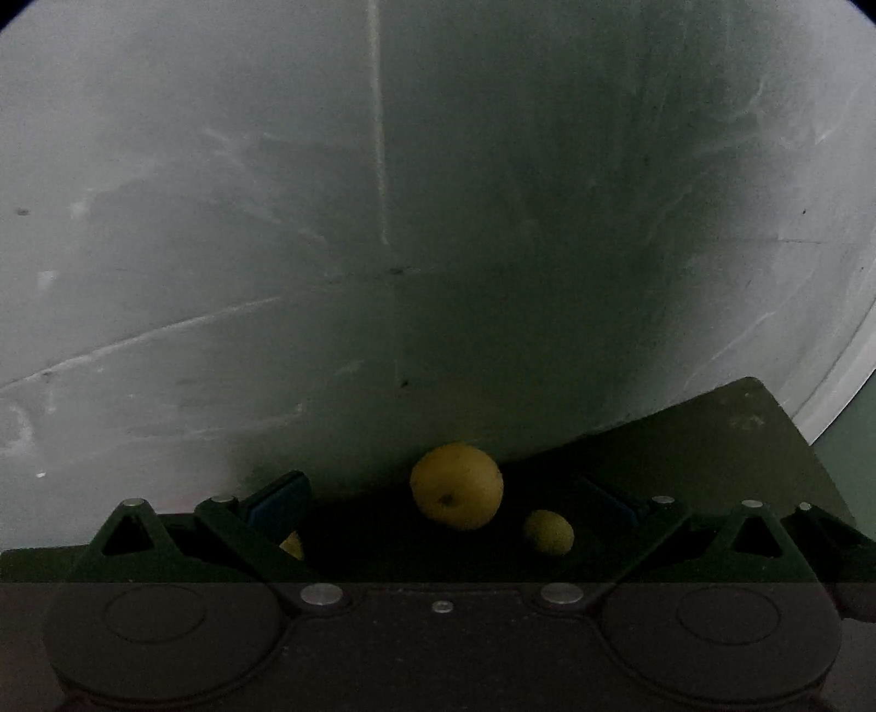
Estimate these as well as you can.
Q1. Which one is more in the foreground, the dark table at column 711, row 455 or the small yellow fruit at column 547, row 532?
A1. small yellow fruit

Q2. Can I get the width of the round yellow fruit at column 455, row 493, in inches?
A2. 1.9

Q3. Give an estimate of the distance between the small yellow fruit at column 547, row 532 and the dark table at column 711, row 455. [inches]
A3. 6.0

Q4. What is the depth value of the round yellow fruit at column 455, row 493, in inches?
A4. 7.6

